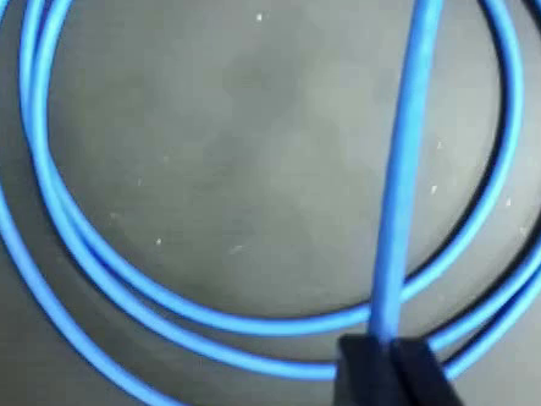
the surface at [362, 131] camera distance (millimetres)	336
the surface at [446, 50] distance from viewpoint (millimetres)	339
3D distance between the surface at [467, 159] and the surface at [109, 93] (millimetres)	134
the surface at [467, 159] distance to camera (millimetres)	340
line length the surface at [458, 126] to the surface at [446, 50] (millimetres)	28
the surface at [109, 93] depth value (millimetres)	327
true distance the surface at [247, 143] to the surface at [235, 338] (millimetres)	72
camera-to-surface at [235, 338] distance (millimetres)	333
